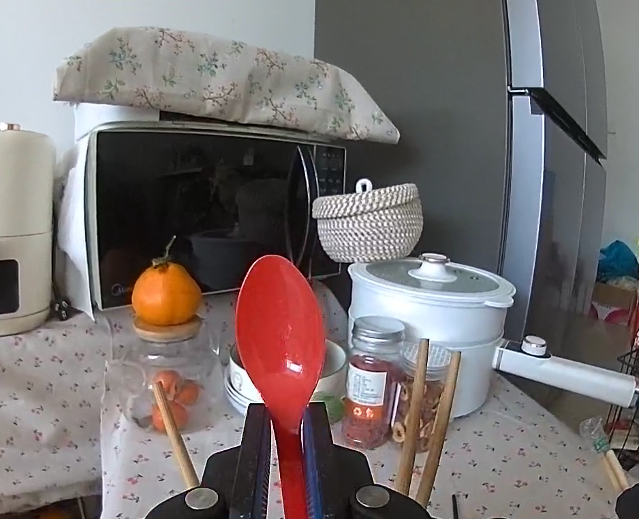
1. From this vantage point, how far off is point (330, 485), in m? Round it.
0.08 metres
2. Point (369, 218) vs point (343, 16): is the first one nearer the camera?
yep
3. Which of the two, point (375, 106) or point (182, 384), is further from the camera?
point (375, 106)
